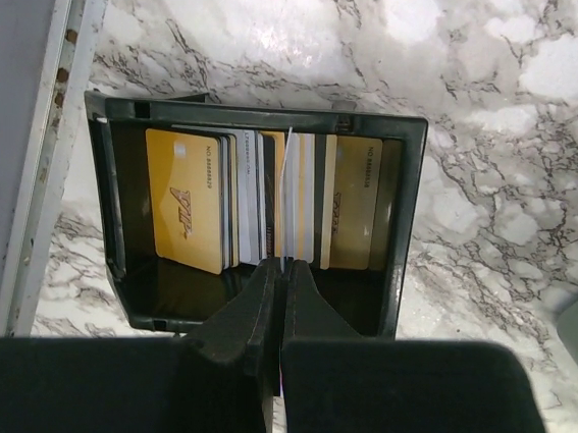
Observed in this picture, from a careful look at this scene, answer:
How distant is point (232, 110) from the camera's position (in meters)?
0.17

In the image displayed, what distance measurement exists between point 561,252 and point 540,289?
0.03 m

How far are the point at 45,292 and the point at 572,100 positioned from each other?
1.271 feet

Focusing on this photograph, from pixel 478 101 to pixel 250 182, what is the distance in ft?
0.47

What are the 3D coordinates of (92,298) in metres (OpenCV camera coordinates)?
(-0.151, 0.063, 0.311)

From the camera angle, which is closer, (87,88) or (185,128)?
(185,128)

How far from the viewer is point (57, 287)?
31.1 centimetres

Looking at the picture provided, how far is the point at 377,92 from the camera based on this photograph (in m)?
0.24

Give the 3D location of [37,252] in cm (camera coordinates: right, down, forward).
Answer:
(-20.1, 2.9, 32.4)

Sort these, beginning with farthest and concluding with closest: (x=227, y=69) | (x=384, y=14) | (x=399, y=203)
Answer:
(x=227, y=69) > (x=384, y=14) > (x=399, y=203)

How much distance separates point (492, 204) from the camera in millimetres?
251

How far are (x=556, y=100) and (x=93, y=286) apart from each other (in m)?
0.34

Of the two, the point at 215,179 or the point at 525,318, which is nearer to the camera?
the point at 215,179

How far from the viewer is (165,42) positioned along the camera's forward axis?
0.24 meters

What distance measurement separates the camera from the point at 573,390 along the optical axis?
0.29 metres

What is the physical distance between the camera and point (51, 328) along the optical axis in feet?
1.07

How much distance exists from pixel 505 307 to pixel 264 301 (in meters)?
0.24

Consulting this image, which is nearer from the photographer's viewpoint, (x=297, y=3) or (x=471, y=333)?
(x=297, y=3)

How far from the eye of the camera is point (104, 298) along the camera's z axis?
310 mm

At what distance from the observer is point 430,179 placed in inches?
9.86

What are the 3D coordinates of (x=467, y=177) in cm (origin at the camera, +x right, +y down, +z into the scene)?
(11.3, -2.5, 24.8)

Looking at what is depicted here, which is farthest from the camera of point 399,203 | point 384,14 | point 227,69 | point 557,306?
point 557,306
